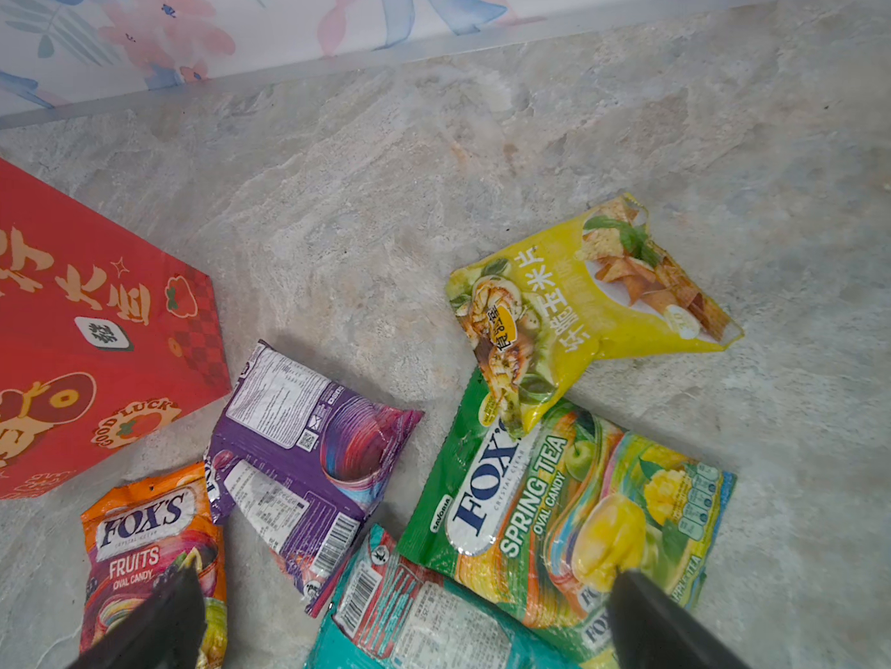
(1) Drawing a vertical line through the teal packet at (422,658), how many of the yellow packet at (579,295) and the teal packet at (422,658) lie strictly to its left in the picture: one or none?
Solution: none
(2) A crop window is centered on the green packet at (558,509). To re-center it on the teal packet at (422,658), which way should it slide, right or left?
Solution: left
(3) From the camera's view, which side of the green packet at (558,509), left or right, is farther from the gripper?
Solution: right
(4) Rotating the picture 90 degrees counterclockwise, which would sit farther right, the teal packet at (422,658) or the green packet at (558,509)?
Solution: the teal packet
